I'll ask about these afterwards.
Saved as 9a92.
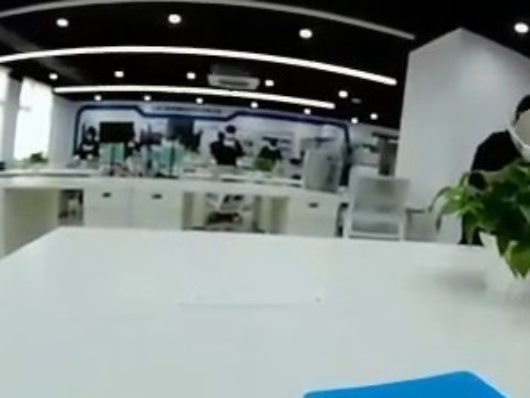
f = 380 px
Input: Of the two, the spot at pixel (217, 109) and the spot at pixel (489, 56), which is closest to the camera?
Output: The spot at pixel (489, 56)
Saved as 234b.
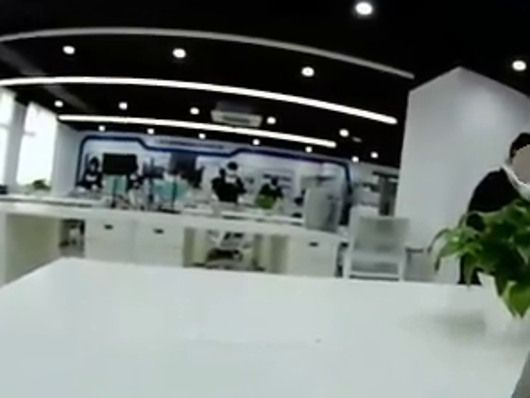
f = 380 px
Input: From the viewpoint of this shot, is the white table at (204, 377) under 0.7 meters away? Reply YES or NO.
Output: YES
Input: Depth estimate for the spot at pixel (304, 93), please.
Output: Around 5.08 meters
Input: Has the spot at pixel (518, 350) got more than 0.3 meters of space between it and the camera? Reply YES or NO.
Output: YES
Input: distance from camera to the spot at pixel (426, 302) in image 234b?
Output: Around 0.96 meters
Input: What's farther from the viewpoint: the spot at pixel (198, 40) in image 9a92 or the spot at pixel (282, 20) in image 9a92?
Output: The spot at pixel (198, 40) in image 9a92
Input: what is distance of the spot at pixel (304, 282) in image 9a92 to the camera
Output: Around 0.72 meters
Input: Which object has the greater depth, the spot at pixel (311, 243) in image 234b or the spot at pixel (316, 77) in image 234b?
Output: The spot at pixel (316, 77) in image 234b
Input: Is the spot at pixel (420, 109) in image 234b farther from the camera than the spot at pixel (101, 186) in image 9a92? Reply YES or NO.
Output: YES
